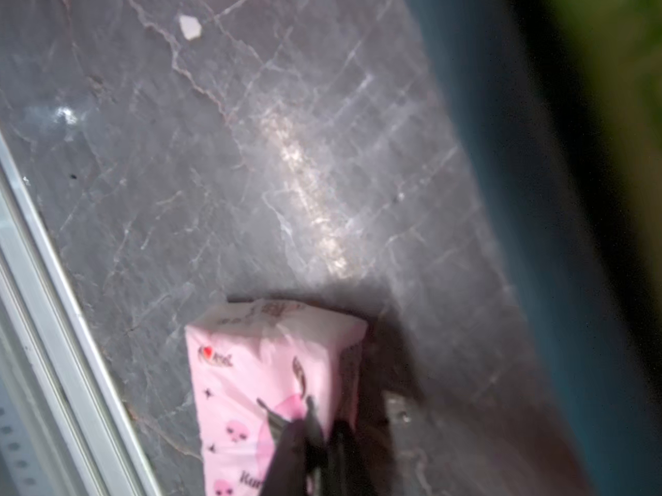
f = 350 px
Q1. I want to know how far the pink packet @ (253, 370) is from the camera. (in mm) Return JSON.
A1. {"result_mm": 93}

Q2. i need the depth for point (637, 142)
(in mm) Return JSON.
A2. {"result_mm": 77}

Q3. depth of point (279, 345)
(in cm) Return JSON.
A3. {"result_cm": 9.0}

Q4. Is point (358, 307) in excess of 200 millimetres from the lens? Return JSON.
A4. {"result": false}

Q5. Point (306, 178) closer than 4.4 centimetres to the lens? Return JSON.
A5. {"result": false}

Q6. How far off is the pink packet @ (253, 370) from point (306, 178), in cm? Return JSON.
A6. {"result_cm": 5.3}

